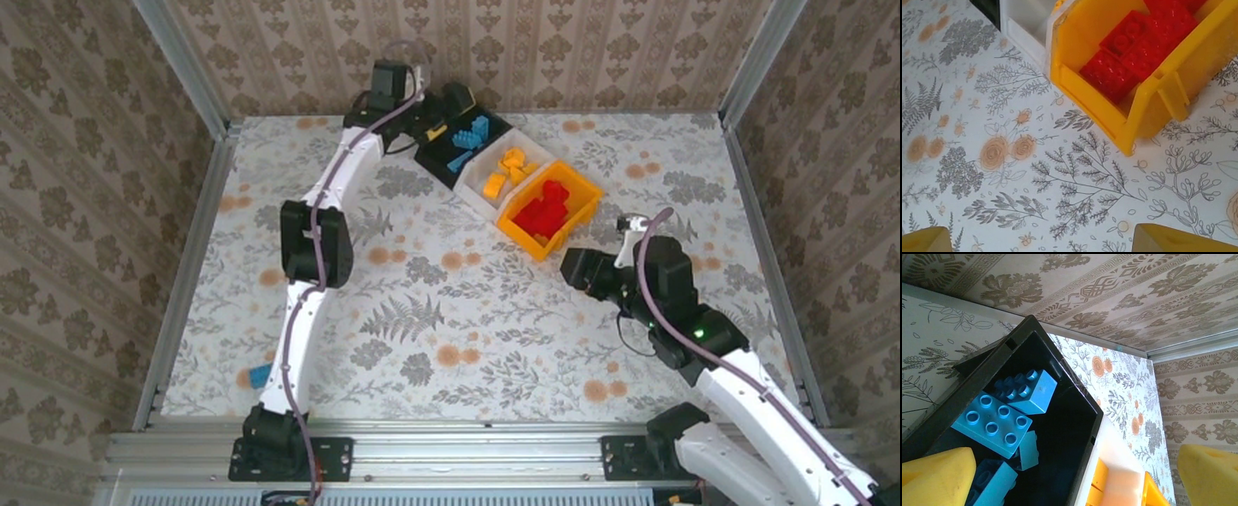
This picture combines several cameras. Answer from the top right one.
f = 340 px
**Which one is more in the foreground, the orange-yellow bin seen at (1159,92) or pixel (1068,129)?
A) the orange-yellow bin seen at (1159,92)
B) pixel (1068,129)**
A

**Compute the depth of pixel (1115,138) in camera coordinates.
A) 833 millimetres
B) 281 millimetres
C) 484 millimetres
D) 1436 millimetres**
B

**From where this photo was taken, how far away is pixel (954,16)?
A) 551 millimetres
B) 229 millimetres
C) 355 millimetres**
A

